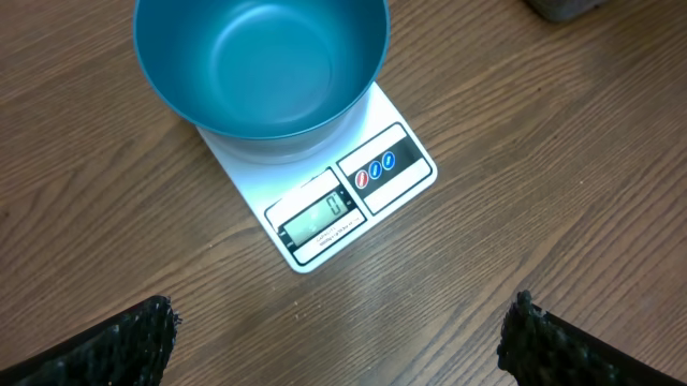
[request] Is the gripper lined up with the white scale at column 323, row 189 to within 3cm? Reply YES or NO.
[reply] NO
[request] how far till the fingertips are even with the white scale at column 323, row 189
[centimetres] Roughly is fine.
[reply] 19cm
